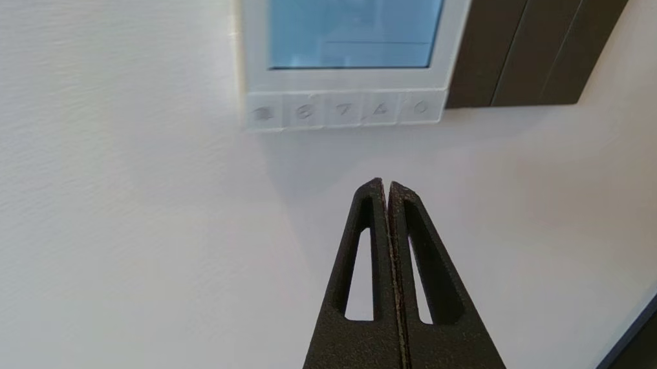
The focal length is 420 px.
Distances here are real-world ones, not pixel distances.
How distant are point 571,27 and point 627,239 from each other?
0.23 meters

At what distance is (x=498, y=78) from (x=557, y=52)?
3.0 cm

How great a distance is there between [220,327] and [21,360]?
9.9 cm

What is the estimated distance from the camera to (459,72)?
0.596ft

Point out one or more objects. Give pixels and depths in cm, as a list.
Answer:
- buttons (341, 110): 17.3 cm
- panel (352, 34): 15.7 cm

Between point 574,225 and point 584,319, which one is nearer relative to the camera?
point 574,225

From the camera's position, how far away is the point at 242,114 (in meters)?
0.18

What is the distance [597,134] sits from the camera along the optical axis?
24.5cm

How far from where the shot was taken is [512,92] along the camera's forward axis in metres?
0.20

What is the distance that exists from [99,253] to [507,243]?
0.806ft

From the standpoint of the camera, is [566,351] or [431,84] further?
[566,351]

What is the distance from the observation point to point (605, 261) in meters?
0.33

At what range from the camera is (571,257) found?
12.40 inches

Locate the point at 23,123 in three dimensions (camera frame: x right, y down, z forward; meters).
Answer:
(-0.111, -0.022, 0.160)

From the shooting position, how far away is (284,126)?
0.562 ft

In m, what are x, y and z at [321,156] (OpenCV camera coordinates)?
(-0.003, -0.013, 0.203)

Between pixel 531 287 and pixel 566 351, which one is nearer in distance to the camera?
pixel 531 287

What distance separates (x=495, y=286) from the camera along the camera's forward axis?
0.31 metres
